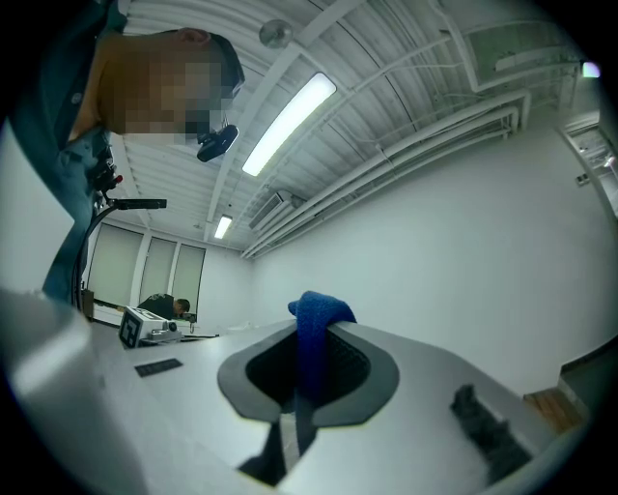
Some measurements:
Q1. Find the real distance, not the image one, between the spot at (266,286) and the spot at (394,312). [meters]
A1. 3.06

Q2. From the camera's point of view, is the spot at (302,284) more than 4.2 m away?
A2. no

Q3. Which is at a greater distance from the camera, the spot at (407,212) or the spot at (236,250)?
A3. spot at (236,250)

